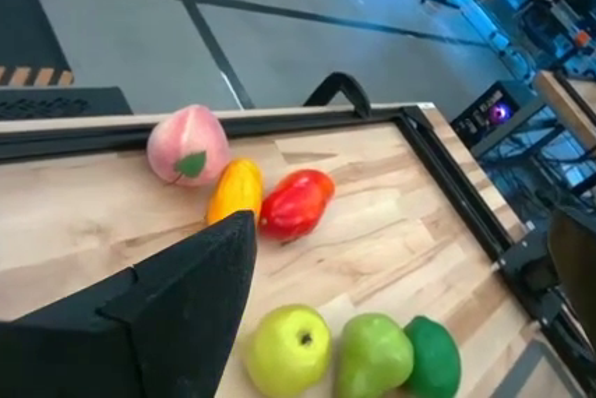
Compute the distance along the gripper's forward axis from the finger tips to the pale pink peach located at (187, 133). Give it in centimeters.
31.9 centimeters
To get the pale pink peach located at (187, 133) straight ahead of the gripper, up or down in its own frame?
Down
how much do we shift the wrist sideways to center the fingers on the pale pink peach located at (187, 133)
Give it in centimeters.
Left: 18.0 centimeters
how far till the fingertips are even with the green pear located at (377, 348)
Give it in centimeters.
24.2 centimeters
